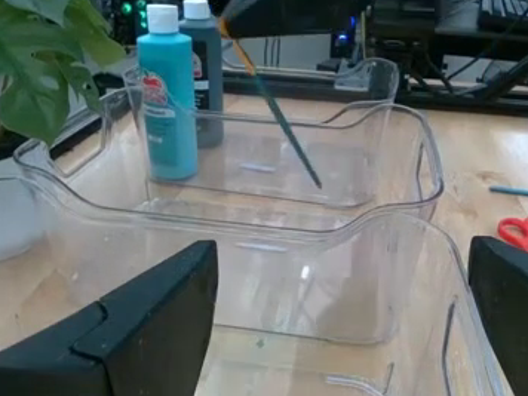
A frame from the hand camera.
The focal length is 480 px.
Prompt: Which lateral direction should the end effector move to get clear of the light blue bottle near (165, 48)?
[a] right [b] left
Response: a

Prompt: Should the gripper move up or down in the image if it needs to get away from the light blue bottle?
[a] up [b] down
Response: b

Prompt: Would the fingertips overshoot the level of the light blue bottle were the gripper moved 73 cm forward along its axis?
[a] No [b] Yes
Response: b

